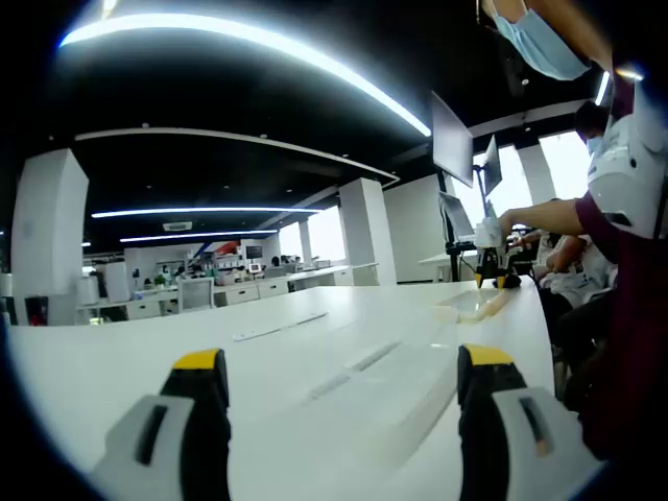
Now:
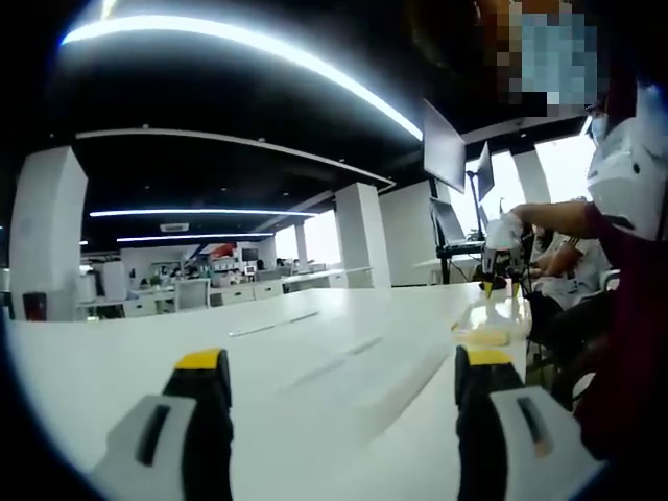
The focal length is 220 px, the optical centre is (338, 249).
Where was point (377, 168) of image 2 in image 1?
[381, 163]
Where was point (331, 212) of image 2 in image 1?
[335, 208]
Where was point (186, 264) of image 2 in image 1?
[190, 263]
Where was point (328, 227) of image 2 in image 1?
[332, 223]
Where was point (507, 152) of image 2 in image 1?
[512, 147]
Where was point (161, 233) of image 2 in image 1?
[164, 232]
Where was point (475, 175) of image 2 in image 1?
[482, 170]
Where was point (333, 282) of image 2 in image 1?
[338, 279]
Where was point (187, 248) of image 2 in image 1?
[191, 247]
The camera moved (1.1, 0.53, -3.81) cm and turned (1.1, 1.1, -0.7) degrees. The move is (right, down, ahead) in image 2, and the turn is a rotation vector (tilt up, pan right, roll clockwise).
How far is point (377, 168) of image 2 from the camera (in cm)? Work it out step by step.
Same point in image 1: (381, 163)
Lens distortion: small
Without the rotation = (381, 163) rotated by (-1.1, -1.1, 0.7) degrees = (377, 169)
Disparity in y = 169 − 168 = 1 px, too small to triangulate
Depth ≈ 460.5 cm
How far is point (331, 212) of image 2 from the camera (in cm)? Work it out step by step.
Same point in image 1: (335, 208)
Lens distortion: small
Without the rotation = (335, 208) rotated by (-1.1, -1.1, 0.7) degrees = (331, 212)
Disparity in x = 331 − 331 = 0 px, too small to triangulate
Depth ≈ 643.2 cm
